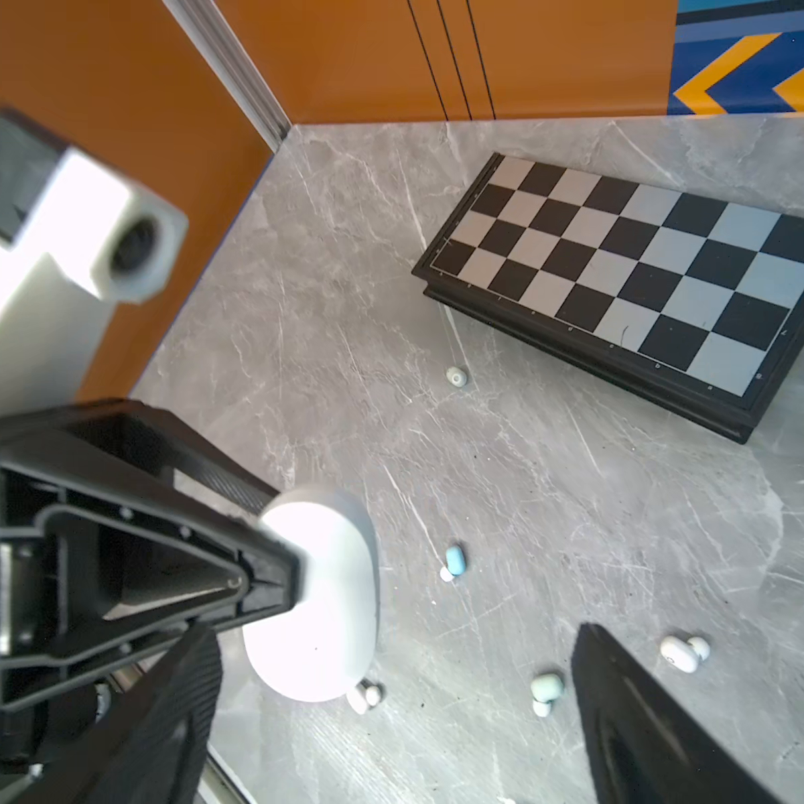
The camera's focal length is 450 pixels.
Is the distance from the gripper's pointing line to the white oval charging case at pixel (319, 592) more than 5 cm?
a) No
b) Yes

a)

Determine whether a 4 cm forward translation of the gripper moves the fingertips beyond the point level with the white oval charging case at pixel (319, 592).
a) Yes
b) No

a)

